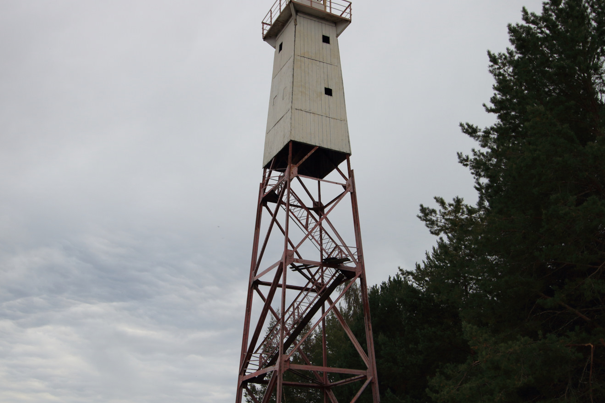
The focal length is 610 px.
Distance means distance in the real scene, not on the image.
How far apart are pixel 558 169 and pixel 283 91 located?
383 inches

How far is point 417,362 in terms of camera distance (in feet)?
71.1

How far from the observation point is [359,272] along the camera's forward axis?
1827cm

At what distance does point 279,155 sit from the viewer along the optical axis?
1988 cm

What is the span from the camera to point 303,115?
63.7ft

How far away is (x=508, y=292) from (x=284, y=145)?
26.4ft

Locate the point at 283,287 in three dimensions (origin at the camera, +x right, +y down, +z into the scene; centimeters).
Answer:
(-52, 244, 1701)

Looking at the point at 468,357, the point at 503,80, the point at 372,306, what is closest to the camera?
the point at 468,357

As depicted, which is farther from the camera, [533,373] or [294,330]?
[294,330]

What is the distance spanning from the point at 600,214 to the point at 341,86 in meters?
10.2

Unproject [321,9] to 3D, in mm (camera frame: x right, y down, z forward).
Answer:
(671, -6714, 21726)

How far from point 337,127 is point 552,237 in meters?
8.17

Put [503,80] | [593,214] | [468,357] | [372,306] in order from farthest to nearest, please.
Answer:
[372,306] > [503,80] > [468,357] > [593,214]

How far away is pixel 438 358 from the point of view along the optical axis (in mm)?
21946

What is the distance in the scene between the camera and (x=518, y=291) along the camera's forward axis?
14615 millimetres

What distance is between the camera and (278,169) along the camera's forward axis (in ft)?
68.2

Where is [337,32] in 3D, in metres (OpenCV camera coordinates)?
(1.23, -5.96, 21.88)

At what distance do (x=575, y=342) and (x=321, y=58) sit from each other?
12.3 metres

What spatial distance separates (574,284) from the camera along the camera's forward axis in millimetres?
13462

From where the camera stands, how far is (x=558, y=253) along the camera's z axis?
13.6 meters

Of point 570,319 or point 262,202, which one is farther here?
point 262,202

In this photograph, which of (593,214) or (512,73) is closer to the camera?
(593,214)

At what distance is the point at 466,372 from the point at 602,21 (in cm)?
920
